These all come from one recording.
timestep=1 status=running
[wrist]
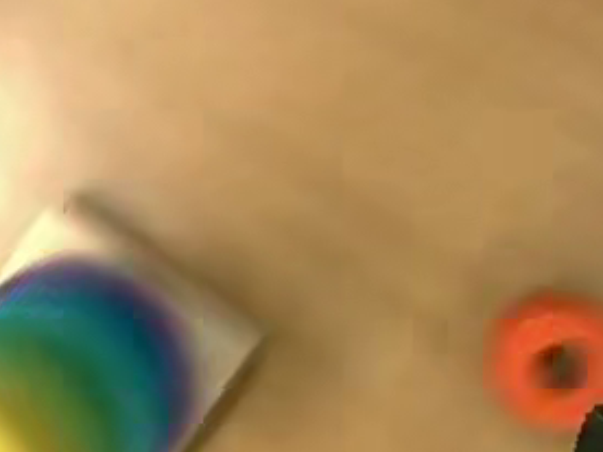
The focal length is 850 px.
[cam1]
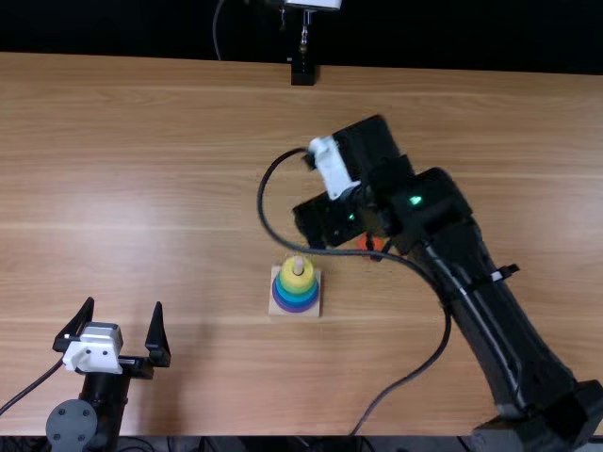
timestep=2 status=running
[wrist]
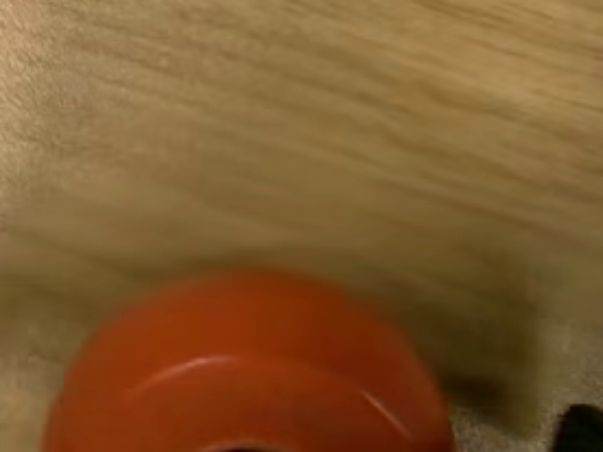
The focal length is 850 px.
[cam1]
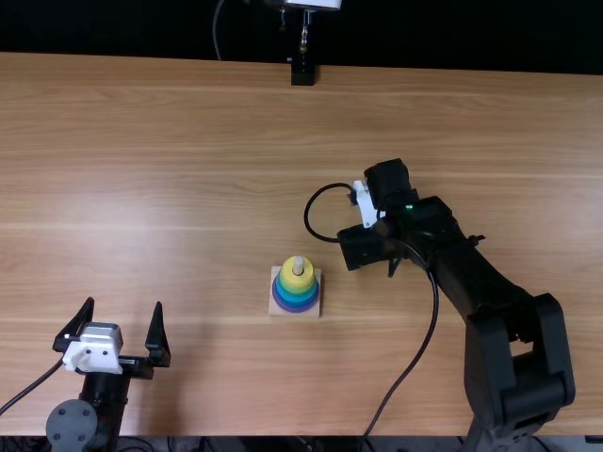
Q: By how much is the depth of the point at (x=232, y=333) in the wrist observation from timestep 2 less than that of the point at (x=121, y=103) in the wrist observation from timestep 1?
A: 0.214 m.
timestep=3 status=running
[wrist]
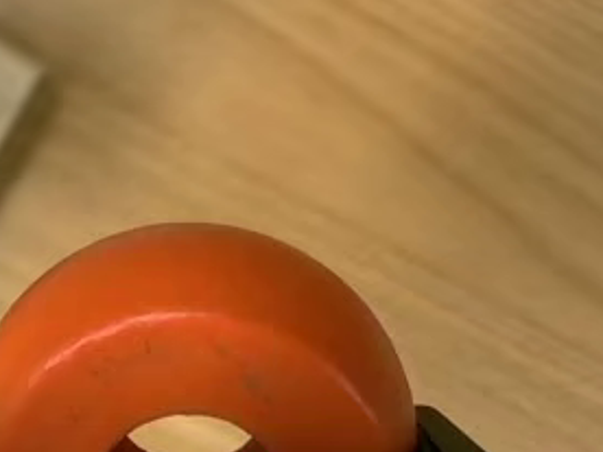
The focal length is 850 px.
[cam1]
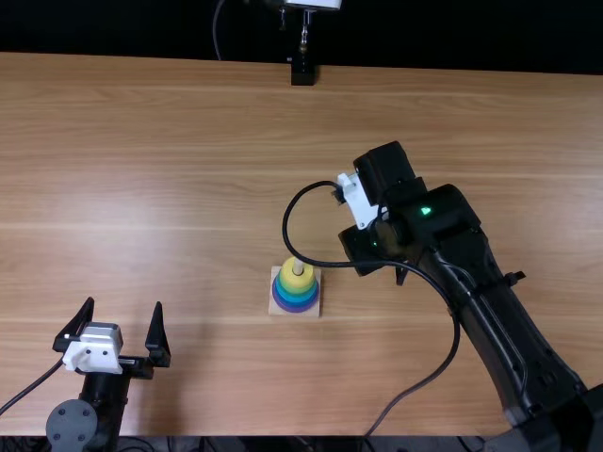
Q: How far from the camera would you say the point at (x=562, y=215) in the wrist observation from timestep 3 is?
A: 0.258 m.
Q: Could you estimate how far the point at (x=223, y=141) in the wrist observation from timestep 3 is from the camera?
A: 0.240 m.
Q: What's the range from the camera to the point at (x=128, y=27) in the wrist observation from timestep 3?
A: 0.228 m.
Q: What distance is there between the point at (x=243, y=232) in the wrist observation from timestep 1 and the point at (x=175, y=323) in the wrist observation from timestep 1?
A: 0.044 m.
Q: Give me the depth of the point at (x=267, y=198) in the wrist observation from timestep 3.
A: 0.246 m.
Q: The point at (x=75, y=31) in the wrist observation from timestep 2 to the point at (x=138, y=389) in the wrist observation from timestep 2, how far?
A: 0.038 m.
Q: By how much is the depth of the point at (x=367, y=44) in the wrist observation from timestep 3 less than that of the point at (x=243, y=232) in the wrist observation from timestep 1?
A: 0.063 m.
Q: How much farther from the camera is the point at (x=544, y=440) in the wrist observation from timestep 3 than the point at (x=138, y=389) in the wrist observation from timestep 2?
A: 0.198 m.
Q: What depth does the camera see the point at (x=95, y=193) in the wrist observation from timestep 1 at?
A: 0.298 m.
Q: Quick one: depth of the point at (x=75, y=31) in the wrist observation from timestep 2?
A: 0.088 m.
